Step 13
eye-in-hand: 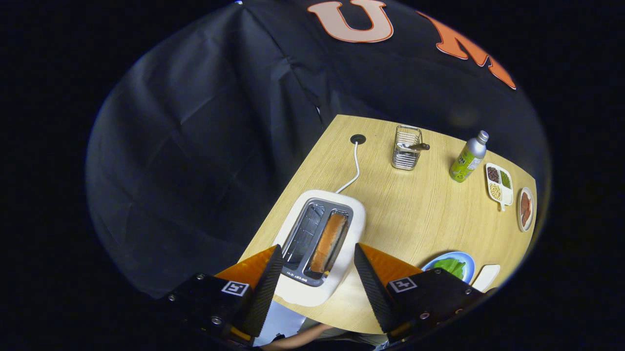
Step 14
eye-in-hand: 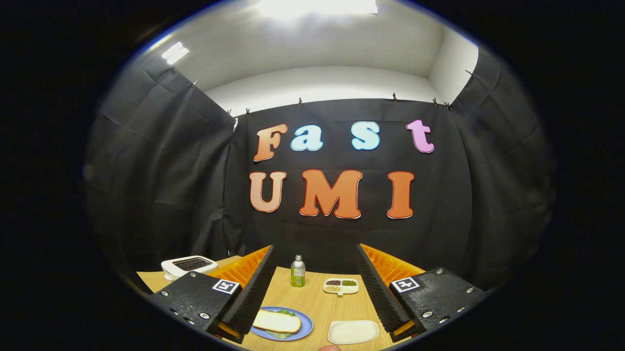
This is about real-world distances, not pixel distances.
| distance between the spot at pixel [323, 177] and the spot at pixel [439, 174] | 75.1 cm |
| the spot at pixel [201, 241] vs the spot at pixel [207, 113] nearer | The spot at pixel [201, 241] |
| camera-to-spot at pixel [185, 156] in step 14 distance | 89.0 cm |
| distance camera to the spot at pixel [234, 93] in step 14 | 172.3 cm |
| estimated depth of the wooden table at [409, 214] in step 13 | 34.7 cm |
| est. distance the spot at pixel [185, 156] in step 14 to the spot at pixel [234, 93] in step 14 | 149.0 cm |
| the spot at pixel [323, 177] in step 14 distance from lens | 99.2 cm |
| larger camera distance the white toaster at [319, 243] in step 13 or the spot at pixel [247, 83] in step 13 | The spot at pixel [247, 83] in step 13 |
